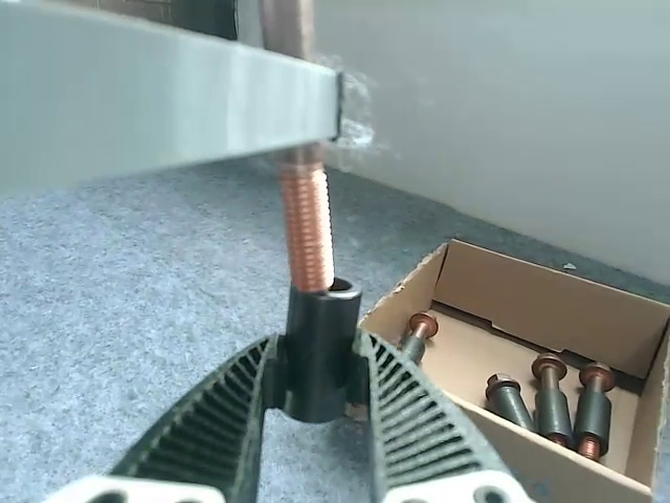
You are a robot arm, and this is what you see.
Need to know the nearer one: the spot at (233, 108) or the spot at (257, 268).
spot at (233, 108)
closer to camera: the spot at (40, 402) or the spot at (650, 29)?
spot at (40, 402)
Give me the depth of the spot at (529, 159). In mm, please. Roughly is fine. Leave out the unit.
471
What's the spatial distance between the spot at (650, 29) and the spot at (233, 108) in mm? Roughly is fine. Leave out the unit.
430
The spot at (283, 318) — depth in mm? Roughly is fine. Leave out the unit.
358
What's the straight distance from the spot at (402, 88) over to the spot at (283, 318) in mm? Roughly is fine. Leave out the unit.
321
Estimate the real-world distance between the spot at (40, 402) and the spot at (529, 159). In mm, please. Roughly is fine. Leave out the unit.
448
